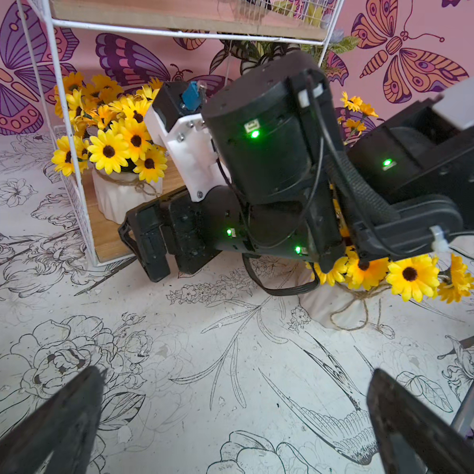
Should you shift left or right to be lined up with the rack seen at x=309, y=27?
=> Hmm, right.
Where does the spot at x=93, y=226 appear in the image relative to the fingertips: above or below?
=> In the image, the spot at x=93, y=226 is above the fingertips.
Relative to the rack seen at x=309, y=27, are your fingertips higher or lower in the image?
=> The fingertips are lower in the image.
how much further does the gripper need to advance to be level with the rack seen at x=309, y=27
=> The rack seen at x=309, y=27: 31.2cm.
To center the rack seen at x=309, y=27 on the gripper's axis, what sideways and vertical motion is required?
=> Go 8.7cm right and 14.8cm up.
